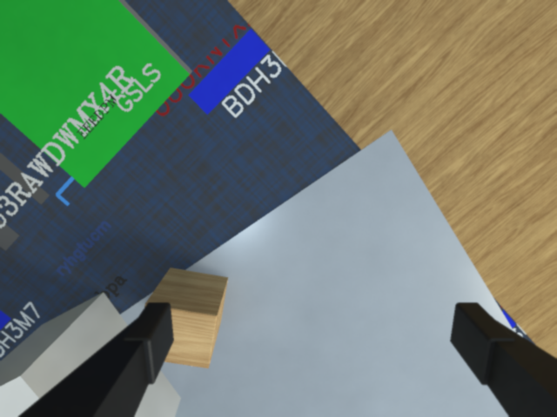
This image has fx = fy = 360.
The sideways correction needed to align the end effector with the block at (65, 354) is 12 centimetres to the left.
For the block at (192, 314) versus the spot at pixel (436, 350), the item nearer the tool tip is the block at (192, 314).
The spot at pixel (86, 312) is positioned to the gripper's left.
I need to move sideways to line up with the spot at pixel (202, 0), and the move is 5 centimetres to the left.
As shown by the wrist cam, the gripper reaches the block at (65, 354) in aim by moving down.
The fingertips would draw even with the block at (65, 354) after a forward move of 6 centimetres.
